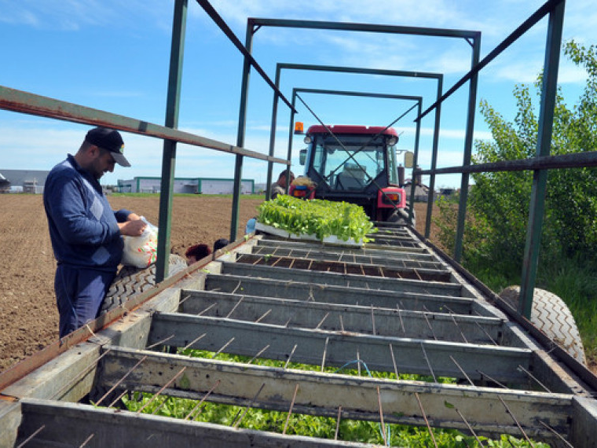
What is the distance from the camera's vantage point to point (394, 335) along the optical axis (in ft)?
9.24

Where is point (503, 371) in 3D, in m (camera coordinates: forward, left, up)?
(2.32, -0.96, -0.69)

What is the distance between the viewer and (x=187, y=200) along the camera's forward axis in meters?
30.9

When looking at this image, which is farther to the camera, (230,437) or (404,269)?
(404,269)

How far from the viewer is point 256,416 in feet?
9.14

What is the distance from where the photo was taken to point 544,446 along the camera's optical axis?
230 cm

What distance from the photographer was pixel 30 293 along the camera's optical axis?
6812 millimetres

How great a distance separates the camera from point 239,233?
1550 centimetres

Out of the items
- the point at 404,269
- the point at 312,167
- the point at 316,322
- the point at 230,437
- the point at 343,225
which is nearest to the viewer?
the point at 230,437

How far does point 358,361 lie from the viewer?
2.18 m

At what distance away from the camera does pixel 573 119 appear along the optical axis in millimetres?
8735

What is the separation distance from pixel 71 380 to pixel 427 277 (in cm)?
299

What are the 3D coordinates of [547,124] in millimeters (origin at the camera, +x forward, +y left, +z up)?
(2919, -1465, 584)

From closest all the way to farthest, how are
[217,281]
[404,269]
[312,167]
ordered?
[217,281], [404,269], [312,167]

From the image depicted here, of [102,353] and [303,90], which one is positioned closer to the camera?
[102,353]

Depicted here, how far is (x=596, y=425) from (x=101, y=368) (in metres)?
1.85

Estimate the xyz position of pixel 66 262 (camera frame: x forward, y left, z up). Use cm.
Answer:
(320, 152, -26)

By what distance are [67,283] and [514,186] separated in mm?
8011

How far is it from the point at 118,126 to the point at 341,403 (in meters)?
1.46

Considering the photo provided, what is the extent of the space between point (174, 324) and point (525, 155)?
8.06m

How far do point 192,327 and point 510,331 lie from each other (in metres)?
1.68

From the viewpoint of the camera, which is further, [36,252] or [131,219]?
[36,252]

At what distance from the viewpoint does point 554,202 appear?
337 inches
